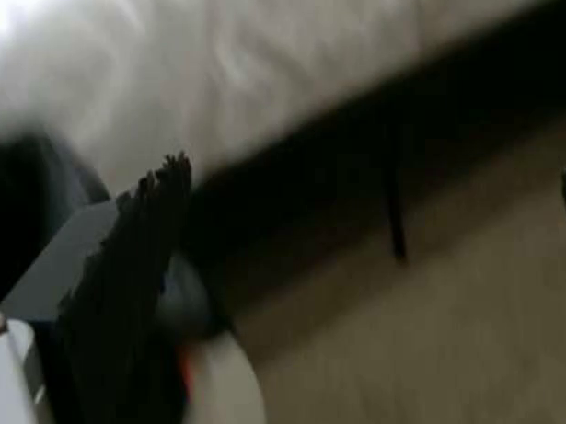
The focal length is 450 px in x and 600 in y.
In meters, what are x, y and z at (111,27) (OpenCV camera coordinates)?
(-0.207, -0.171, 0.566)

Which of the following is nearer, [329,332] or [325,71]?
[325,71]

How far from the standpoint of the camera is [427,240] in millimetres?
928

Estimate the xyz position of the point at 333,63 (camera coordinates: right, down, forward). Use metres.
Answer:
(0.075, -0.162, 0.635)

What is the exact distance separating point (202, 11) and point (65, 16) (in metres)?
0.158

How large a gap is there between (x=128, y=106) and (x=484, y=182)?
2.592 feet

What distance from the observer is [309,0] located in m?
0.607

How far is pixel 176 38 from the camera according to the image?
0.580 m

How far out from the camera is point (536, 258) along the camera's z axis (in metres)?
0.801

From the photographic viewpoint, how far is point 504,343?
707mm

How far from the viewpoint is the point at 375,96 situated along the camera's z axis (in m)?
0.706

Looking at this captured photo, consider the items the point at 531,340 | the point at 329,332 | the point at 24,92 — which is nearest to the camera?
the point at 24,92

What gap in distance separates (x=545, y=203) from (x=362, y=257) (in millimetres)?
402

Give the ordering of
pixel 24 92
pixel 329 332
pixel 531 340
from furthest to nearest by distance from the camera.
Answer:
pixel 329 332 → pixel 531 340 → pixel 24 92

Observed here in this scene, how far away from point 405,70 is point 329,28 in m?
0.149

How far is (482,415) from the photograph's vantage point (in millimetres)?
641

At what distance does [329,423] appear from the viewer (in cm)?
71.8

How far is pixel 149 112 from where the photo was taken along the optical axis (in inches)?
23.29

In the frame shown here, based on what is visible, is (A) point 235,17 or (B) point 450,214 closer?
(A) point 235,17

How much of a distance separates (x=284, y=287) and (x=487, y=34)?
0.551 meters

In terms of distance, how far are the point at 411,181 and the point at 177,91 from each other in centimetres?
67.4

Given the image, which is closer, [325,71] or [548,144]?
[325,71]

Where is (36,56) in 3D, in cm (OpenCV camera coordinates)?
(-28.5, -13.7, 54.9)
